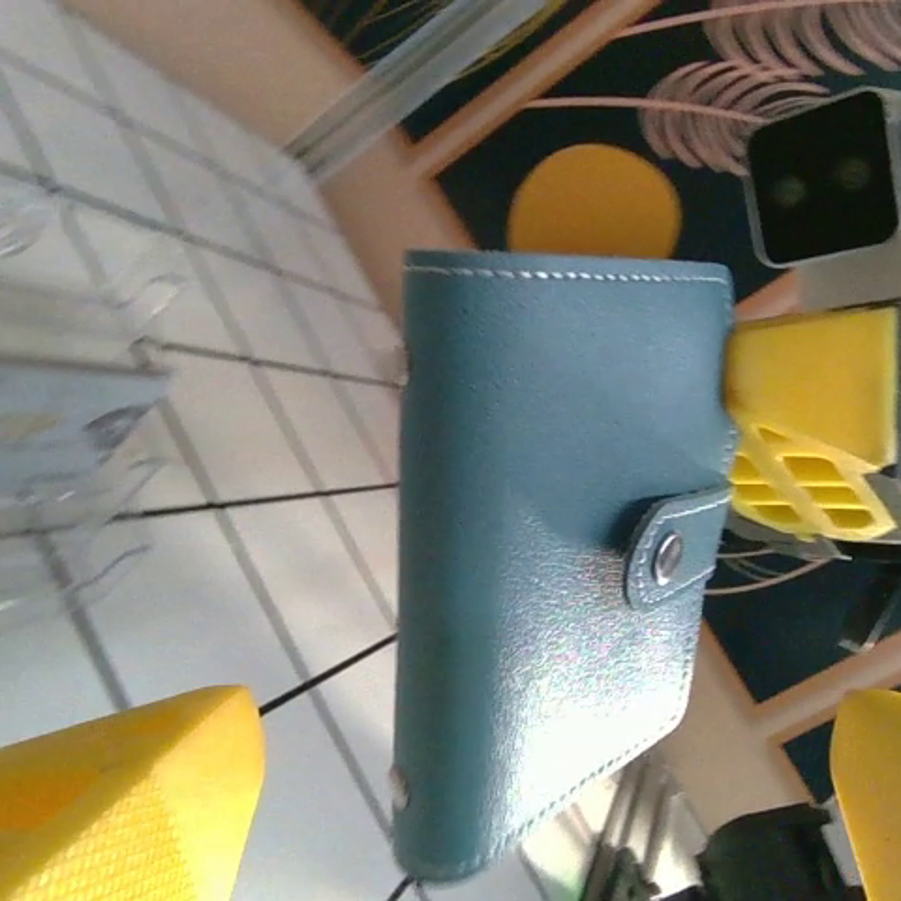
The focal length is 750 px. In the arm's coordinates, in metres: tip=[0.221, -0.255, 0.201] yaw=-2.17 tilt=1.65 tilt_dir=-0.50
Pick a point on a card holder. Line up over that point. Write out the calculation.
Card holder: pixel (558, 564)
Where the gripper would land: left of the picture
Offset right in the picture ≈ -0.004 m
Offset up in the picture ≈ 0.031 m
Picture right, in the arm's axes = (cos(yaw), sin(yaw)) = (cos(-2.17), sin(-2.17)) = (-0.564, -0.826)
Picture up, in the arm's axes = (-sin(yaw), cos(yaw)) = (0.826, -0.564)
Move = offset right * picture right + offset up * picture up = -0.004 * (-0.564, -0.826) + 0.031 * (0.826, -0.564) = (0.028, -0.014) m
New position = tip + move = (0.221, -0.255) + (0.028, -0.014) = (0.249, -0.269) m
Length of the move = sqrt(0.028^2 + (-0.014)^2) = 0.031 m
Lined up before moving (within 0.02 m)? 0.031 >= 0.02, so no
